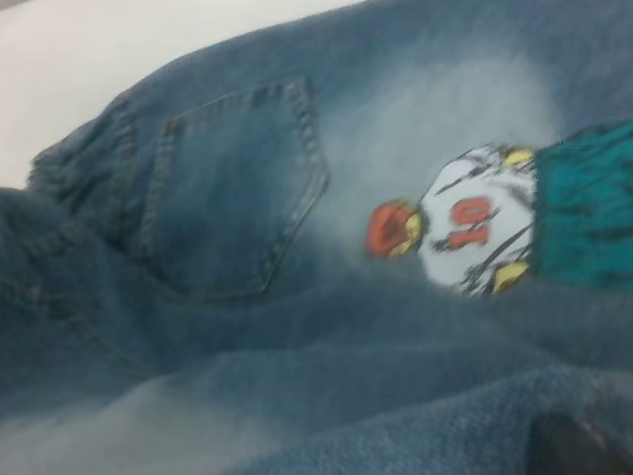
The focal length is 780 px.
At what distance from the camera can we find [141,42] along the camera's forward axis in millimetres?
604

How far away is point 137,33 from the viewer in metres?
0.61

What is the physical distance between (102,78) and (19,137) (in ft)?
0.40

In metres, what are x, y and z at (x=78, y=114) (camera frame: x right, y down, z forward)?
(-0.195, -0.101, 0.639)

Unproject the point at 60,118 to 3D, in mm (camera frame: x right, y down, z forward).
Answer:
(-215, -100, 655)

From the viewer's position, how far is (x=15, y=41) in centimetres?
76.7

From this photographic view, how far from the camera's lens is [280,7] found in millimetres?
500

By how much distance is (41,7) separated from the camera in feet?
2.47

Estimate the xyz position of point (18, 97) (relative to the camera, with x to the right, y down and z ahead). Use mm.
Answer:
(-276, -129, 723)

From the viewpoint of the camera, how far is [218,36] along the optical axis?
53.9cm

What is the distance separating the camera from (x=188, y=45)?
0.56m

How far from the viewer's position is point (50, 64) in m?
0.70

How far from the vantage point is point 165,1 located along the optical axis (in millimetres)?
599
